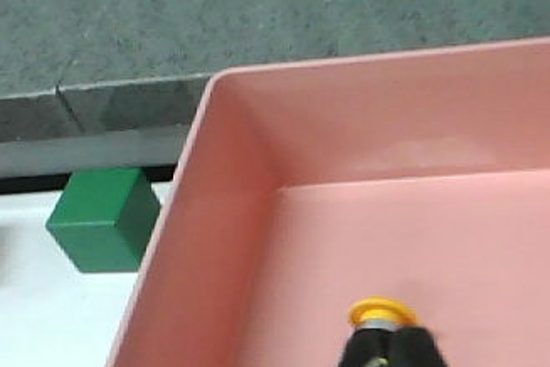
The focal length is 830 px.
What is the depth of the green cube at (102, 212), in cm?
53.4
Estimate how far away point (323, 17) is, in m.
0.540
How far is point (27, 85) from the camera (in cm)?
54.3
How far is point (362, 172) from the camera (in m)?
0.546
